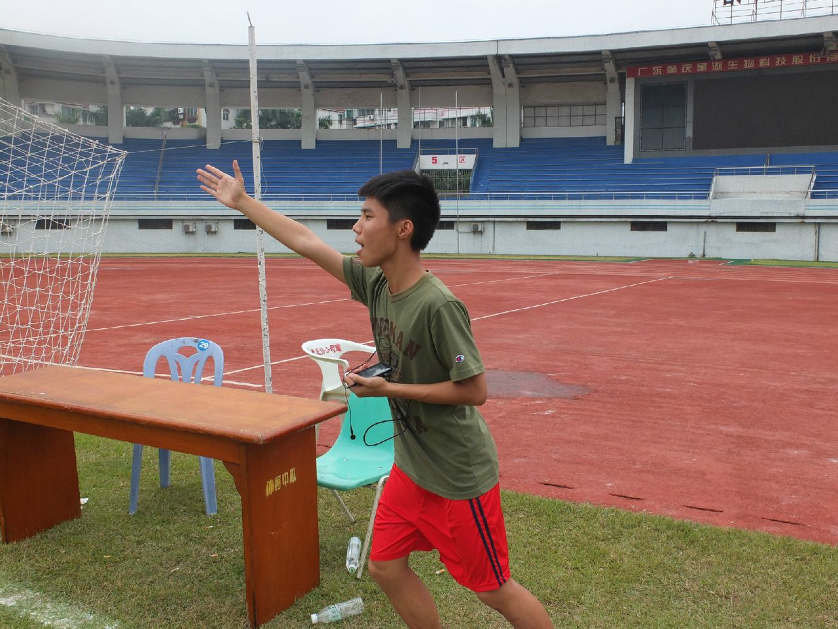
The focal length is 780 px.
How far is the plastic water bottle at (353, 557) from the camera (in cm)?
423.0
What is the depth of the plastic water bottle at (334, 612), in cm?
368.0
